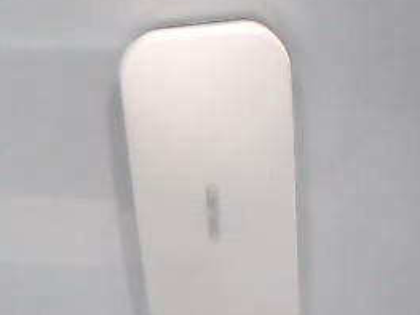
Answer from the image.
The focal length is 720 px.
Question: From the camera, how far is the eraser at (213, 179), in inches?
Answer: Around 11.5 inches.

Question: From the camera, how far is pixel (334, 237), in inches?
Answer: Around 12.3 inches.

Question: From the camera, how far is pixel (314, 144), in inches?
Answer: Around 11.8 inches.

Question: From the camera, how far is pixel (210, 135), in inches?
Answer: Around 11.2 inches.

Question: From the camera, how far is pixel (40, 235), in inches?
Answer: Around 12.0 inches.

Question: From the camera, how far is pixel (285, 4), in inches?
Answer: Around 11.0 inches.

